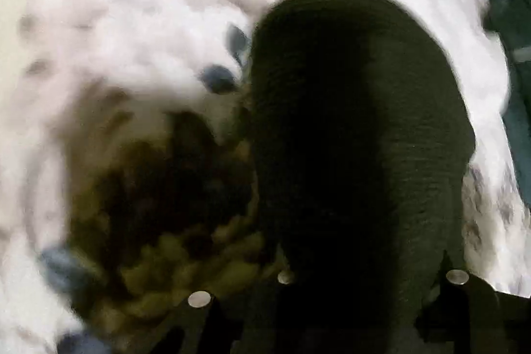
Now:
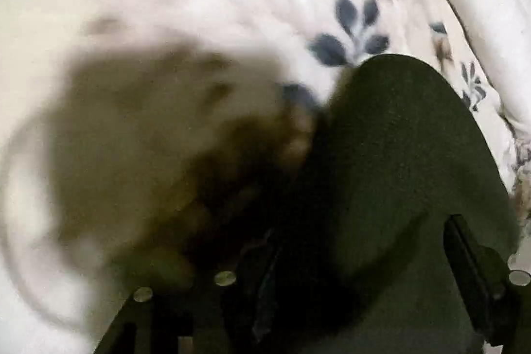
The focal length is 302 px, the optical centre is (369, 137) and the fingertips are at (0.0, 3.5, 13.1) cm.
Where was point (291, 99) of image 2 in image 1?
[180, 124]
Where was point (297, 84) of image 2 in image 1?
[188, 111]
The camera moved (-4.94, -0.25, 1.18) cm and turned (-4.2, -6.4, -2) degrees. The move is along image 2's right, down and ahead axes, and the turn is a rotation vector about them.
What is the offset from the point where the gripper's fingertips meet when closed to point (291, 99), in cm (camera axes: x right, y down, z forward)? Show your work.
In image 1: (180, 124)
Lens distortion: too large to triangulate
Depth by eye ~ 13.8 cm
Right of the camera = (x - centre x) * depth / focal length = (291 - 369) * 13.8 / 302 = -3.6 cm
Down from the camera = (y - centre y) * depth / focal length = (99 - 137) * 13.8 / 302 = -1.7 cm
Offset = (right, down, depth) - fingertips = (-3.6, -1.7, 13.8) - (0.0, 3.5, 13.1) = (-3.6, -5.2, 0.7) cm
Would closing now pinch that exact spot? no
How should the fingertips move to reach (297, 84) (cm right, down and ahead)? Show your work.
In image 1: (188, 111)
Lens distortion: too large to triangulate
Depth by eye ~ 14.1 cm
Right of the camera ~ -3.5 cm
Down from the camera ~ -2.6 cm
Offset = (right, down, depth) - fingertips = (-3.5, -2.6, 14.1) - (0.0, 3.5, 13.1) = (-3.5, -6.1, 1.0) cm
Would closing now pinch that exact spot? no
